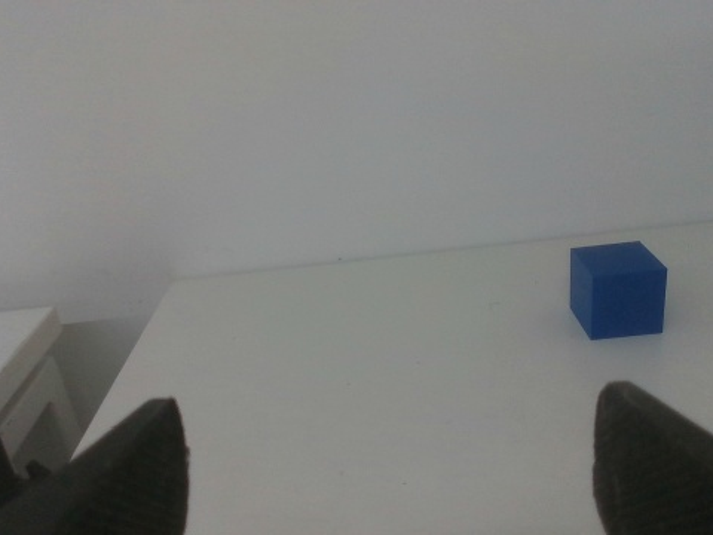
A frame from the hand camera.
Distance from the fingertips to the blue cube: 37.6 cm.
